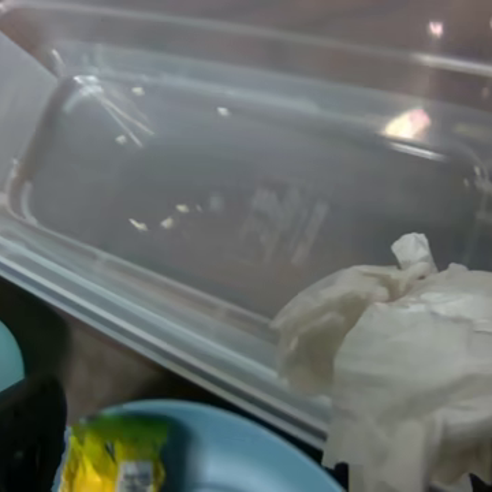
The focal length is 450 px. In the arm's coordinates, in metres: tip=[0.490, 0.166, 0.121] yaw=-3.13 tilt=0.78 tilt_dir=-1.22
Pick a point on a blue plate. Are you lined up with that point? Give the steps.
Blue plate: at (224, 455)
Where the gripper would land if lowered straight down: (334, 393)
Offset right in the picture ≈ -0.049 m
Offset up in the picture ≈ -0.028 m
Picture right, in the arm's axes = (cos(yaw), sin(yaw)) = (cos(-3.13), sin(-3.13)) = (-1.000, -0.012)
Picture up, in the arm's axes = (-sin(yaw), cos(yaw)) = (0.012, -1.000)
Move = offset right * picture right + offset up * picture up = -0.049 * (-1.000, -0.012) + (-0.028) * (0.012, -1.000) = (0.049, 0.029) m
New position = tip + move = (0.490, 0.166) + (0.049, 0.029) = (0.539, 0.195) m
Distance to move = sqrt(0.049^2 + 0.029^2) = 0.057 m
Lined up (within 0.02 m)? 0.057 >= 0.02, so no
